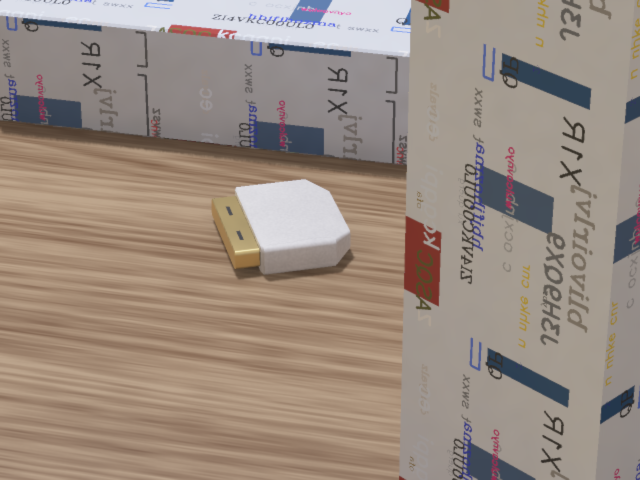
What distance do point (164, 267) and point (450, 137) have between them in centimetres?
18.4

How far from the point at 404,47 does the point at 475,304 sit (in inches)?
8.12

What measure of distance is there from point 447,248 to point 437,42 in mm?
49

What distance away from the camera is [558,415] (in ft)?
1.516

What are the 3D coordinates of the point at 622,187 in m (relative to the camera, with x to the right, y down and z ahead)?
(0.061, -0.011, 0.425)

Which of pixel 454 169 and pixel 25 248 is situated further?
pixel 25 248

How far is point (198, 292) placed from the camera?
0.609 meters

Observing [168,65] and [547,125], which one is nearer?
[547,125]

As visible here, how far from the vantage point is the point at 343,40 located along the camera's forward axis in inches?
26.19

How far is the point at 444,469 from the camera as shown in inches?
19.59

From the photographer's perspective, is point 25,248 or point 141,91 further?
point 141,91

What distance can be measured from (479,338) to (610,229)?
53 mm

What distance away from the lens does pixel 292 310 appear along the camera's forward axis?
0.601 metres

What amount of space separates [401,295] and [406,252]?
0.129m

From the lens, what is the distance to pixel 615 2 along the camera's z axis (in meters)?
0.408

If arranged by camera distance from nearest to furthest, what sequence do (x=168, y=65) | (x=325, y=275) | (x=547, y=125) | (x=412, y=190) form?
(x=547, y=125) → (x=412, y=190) → (x=325, y=275) → (x=168, y=65)

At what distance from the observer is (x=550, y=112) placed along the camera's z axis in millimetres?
431

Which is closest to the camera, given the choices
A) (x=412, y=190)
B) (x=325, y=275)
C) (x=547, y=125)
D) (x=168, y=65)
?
(x=547, y=125)

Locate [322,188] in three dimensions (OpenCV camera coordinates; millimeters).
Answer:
(1, -16, 647)

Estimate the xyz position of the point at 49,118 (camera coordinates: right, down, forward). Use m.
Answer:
(-0.089, -0.040, 0.698)

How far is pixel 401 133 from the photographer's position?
2.200ft

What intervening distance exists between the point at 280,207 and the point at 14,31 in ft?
0.382

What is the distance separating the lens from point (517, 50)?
1.416 feet
